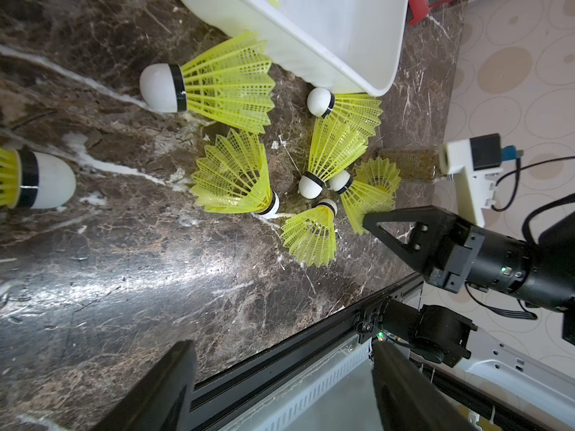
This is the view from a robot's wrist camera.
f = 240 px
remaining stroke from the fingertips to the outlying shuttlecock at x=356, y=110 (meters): 0.220
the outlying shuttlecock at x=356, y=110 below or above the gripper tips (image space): above
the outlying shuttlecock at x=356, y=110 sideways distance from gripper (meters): right by 0.081
